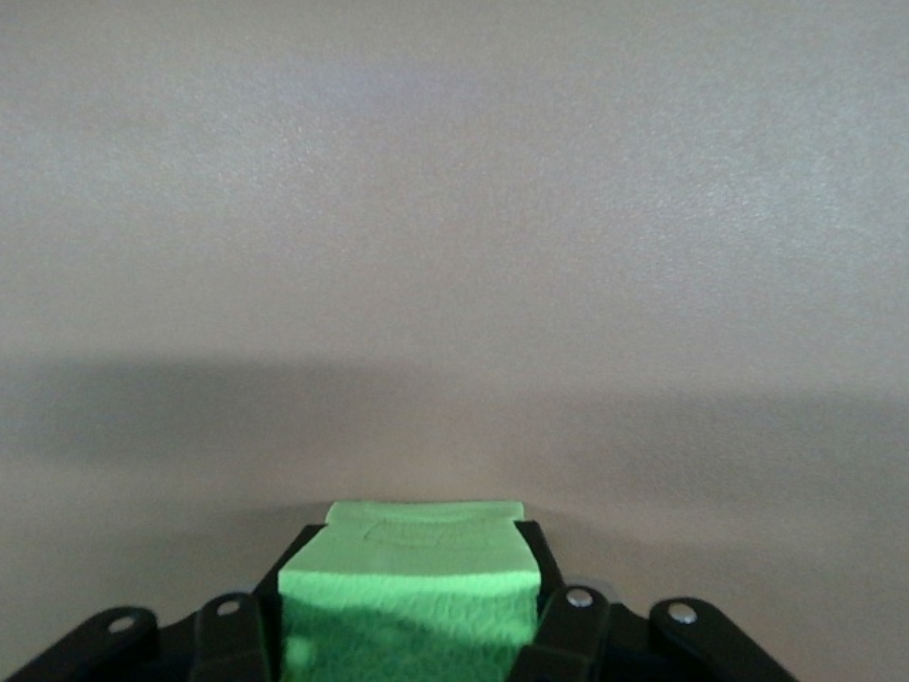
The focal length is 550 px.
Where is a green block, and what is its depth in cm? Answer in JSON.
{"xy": [402, 593], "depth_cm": 11.6}
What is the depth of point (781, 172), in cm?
15.9
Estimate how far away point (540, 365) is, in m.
0.169
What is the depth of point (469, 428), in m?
0.172
